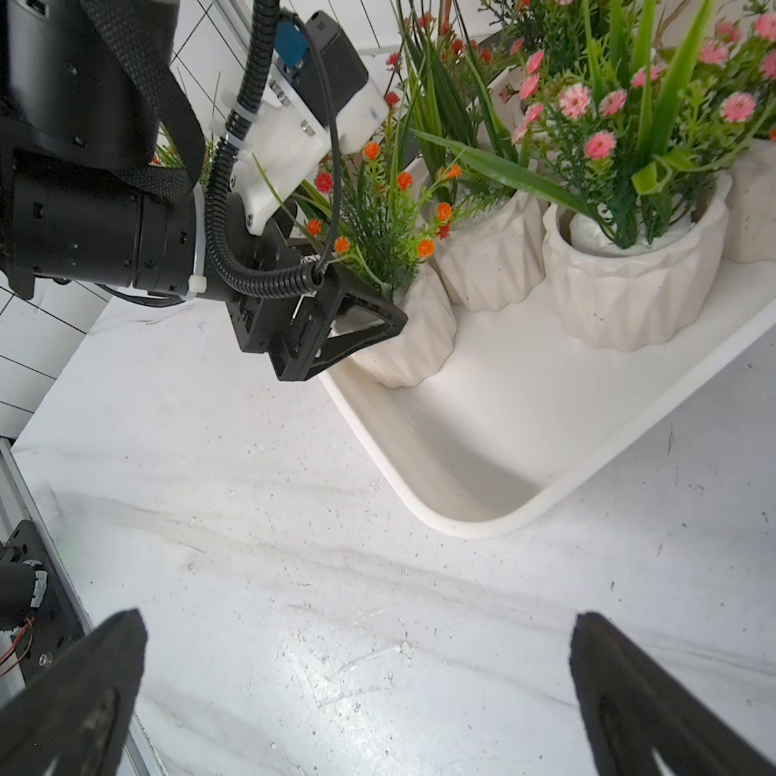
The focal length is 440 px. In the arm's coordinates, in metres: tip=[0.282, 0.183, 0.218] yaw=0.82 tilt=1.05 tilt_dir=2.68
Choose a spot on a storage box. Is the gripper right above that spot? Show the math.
Storage box: pixel (481, 522)
Where the gripper would land: (511, 650)
Offset right in the image ≈ 0.006 m (measured parallel to the ground, though from here the point appears left of the landing spot)
Offset up in the image ≈ 0.051 m
Image right, in the arm's axes = (cos(yaw), sin(yaw)) = (cos(0.82), sin(0.82)) = (0.682, 0.731)
Image up, in the arm's axes = (-sin(yaw), cos(yaw)) = (-0.731, 0.682)
Move = offset right * image right + offset up * image up = 0.006 * (0.682, 0.731) + 0.051 * (-0.731, 0.682) = (-0.033, 0.039) m
New position = tip + move = (0.282, 0.183) + (-0.033, 0.039) = (0.249, 0.222) m
Length of the move = sqrt((-0.033)^2 + 0.039^2) = 0.051 m
Lined up (within 0.02 m)? 0.051 >= 0.02, so no
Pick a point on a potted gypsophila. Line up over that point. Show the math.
Potted gypsophila: pixel (423, 343)
Where the gripper would land: (511, 650)
Offset right in the image ≈ -0.026 m
Offset up in the image ≈ 0.181 m
Image right, in the arm's axes = (cos(yaw), sin(yaw)) = (cos(0.82), sin(0.82)) = (0.682, 0.731)
Image up, in the arm's axes = (-sin(yaw), cos(yaw)) = (-0.731, 0.682)
Move = offset right * image right + offset up * image up = -0.026 * (0.682, 0.731) + 0.181 * (-0.731, 0.682) = (-0.150, 0.104) m
New position = tip + move = (0.282, 0.183) + (-0.150, 0.104) = (0.132, 0.287) m
Length of the move = sqrt((-0.150)^2 + 0.104^2) = 0.183 m
Lined up already (within 0.02 m)? 0.183 >= 0.02, so no
